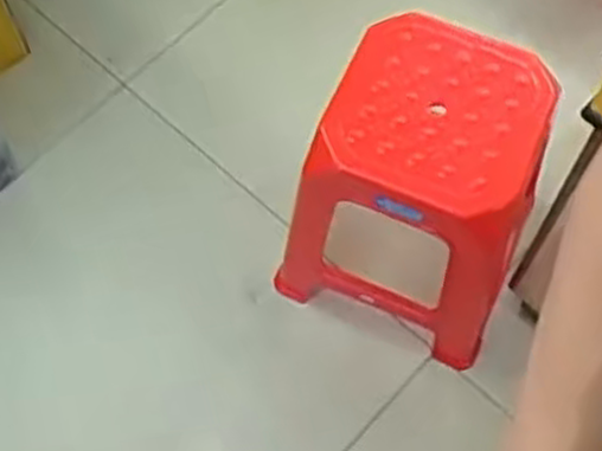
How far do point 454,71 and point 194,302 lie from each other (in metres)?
0.750

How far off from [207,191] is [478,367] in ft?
1.869

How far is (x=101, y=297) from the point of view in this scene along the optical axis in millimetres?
1719

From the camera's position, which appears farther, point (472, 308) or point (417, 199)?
point (472, 308)

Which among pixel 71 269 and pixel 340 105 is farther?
pixel 71 269

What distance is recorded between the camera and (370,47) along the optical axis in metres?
1.241

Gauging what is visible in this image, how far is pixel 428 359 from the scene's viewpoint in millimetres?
1566

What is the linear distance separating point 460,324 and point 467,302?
62mm

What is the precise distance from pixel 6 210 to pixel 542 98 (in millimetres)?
939

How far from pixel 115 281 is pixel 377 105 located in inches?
28.44

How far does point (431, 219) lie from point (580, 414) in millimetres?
676

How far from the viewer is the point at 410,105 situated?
1227mm

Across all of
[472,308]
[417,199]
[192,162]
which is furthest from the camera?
[192,162]

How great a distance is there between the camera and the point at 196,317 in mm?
1786

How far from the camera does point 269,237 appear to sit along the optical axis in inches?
67.92

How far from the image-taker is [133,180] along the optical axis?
5.384 feet

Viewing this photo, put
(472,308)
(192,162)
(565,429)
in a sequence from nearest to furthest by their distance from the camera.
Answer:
(565,429), (472,308), (192,162)

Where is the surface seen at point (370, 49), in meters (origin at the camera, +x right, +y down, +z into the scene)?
(0.094, -0.241, 1.242)

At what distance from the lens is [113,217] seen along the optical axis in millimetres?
1660

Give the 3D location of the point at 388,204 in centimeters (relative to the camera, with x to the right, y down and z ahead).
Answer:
(11.5, -2.8, 121.2)

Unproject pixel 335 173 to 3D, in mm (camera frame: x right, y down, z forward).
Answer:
(46, -68, 1195)

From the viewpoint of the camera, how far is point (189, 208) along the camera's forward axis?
5.502ft
